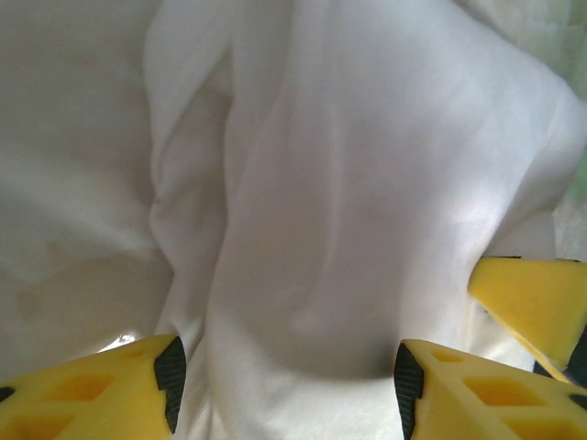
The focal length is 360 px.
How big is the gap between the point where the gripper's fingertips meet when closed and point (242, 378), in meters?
0.021

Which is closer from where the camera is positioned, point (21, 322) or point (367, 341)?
point (21, 322)

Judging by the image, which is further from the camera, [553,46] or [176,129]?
[553,46]

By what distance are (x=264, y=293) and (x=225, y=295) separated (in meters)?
0.012

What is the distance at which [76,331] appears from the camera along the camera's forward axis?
91mm

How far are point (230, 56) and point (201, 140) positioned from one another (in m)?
0.023

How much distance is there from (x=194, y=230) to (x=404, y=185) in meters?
0.073

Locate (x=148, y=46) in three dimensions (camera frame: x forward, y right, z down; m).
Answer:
(0.082, -0.032, -0.041)

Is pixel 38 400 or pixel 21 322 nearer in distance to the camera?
pixel 38 400

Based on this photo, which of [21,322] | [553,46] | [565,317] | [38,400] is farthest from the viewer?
[553,46]

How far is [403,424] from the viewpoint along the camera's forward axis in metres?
0.089

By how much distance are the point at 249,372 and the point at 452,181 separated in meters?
0.102

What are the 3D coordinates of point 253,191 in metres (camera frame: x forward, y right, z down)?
(0.106, -0.010, -0.009)

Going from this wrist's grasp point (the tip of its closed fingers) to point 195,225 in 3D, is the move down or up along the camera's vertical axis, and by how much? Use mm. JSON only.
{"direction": "up", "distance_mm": 34}

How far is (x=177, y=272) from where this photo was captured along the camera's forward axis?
0.337 feet

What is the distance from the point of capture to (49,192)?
7.9cm

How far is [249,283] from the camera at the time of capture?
10.7cm

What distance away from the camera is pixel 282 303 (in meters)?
0.110

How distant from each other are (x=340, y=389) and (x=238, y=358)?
3.6 centimetres

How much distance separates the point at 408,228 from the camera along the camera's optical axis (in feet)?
0.421

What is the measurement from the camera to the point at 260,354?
0.350 feet

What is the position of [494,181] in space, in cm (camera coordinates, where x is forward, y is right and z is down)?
(15.2, 8.8, -1.8)

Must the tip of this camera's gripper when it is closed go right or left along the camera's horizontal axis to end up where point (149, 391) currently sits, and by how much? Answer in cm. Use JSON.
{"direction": "left", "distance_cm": 2.9}

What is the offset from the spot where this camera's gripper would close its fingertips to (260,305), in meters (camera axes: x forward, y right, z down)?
(0.014, -0.009, -0.010)

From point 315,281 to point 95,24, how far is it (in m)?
0.087

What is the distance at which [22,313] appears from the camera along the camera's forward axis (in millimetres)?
82

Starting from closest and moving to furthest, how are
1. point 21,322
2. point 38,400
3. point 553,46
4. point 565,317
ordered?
point 38,400 < point 21,322 < point 565,317 < point 553,46
